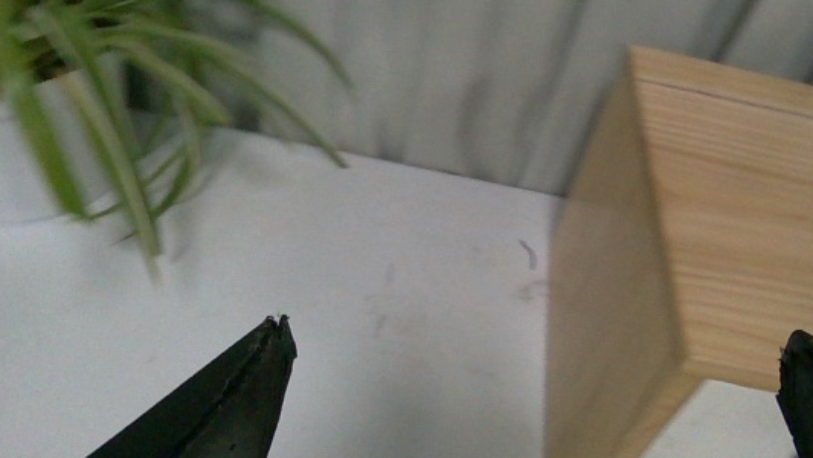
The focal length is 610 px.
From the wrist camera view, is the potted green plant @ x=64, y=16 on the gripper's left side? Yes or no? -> Yes.
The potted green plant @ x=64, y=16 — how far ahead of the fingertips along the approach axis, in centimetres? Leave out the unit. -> 29
